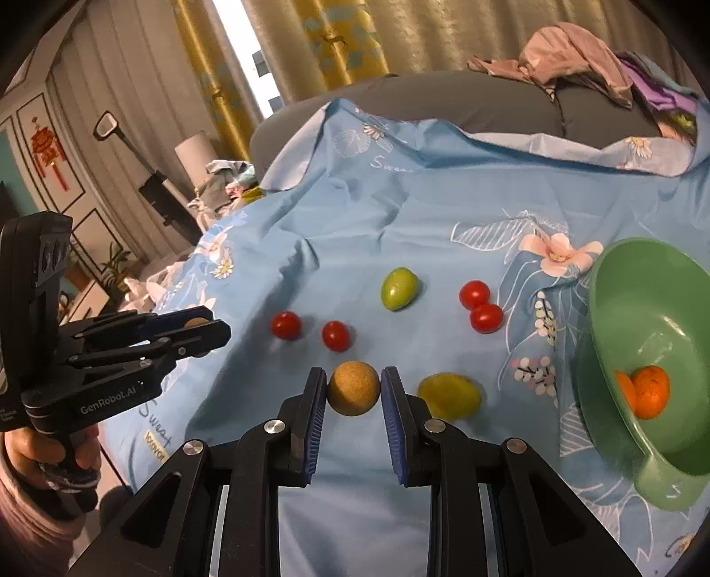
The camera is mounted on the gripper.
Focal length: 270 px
- Determine whether the green fruit located at column 400, row 287 is narrower than 100 mm. Return a boolean.
- True
- What is the depth value of the yellow-green fruit located at column 452, row 397? A rough figure will do.
- 166 mm.
- Tell me the distance between the yellow-green fruit located at column 452, row 397 and the green fruit located at column 400, row 287. A rough figure will do.
- 121 mm.
- What distance separates the green fruit located at column 400, row 287 from the camera? A rough figure will do.
- 256 mm.
